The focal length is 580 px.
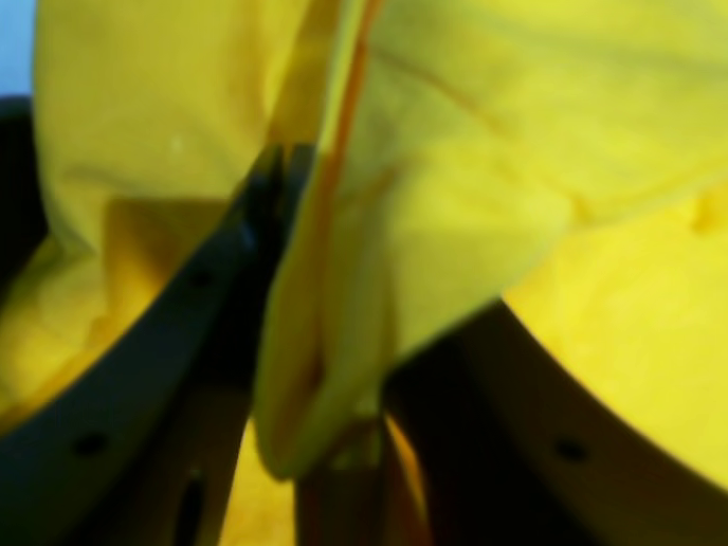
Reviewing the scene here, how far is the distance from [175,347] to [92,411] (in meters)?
0.012

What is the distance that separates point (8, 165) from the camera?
4.98 inches

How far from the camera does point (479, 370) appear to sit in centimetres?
7.1

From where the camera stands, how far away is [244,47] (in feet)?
0.414

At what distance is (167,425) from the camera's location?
6.1 centimetres

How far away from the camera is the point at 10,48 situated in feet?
0.491

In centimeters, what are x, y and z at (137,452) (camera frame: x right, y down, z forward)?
(-2.2, 1.7, 5.6)

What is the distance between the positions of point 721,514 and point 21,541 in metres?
0.059

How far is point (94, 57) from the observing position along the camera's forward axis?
0.123 m

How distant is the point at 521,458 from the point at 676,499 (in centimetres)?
1.4

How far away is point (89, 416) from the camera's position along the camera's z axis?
0.197 feet

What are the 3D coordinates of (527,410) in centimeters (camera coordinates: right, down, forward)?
(1.8, 1.5, 6.5)

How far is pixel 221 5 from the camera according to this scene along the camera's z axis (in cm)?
12.4

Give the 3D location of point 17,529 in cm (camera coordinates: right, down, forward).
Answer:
(-2.8, 2.1, 4.7)

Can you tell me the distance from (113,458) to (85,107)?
0.096m

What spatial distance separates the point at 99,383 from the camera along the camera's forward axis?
0.211 ft
